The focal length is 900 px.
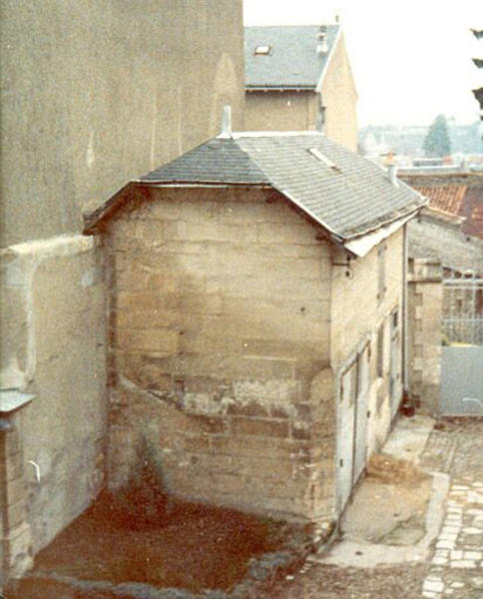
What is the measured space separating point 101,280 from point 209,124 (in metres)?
5.48

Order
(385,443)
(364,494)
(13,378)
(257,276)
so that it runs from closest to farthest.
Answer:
(13,378), (257,276), (364,494), (385,443)

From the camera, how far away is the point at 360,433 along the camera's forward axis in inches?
568

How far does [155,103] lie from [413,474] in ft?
24.8

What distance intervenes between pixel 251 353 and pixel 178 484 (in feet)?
7.04

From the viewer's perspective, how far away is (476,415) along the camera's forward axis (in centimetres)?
1981

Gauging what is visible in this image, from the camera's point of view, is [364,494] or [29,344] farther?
[364,494]

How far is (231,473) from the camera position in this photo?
12.3m

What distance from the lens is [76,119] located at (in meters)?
11.3

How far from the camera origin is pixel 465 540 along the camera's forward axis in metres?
12.6

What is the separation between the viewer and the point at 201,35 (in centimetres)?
1609

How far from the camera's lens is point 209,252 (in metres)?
12.1

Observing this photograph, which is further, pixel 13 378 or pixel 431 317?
pixel 431 317

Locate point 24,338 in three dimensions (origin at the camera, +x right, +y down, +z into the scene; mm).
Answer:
(-2468, 448, 10211)

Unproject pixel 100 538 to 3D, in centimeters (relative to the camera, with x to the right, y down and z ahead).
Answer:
(-177, 300, 1126)

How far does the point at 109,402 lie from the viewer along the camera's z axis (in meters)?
12.6

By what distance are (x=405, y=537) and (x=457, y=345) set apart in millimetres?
8747

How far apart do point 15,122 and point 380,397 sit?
29.9ft

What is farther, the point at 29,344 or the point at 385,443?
the point at 385,443

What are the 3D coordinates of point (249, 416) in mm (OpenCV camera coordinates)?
(115, 1587, 12156)

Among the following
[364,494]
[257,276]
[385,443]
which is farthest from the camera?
[385,443]

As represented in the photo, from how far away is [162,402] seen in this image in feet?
40.8

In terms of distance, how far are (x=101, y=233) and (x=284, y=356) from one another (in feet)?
9.80
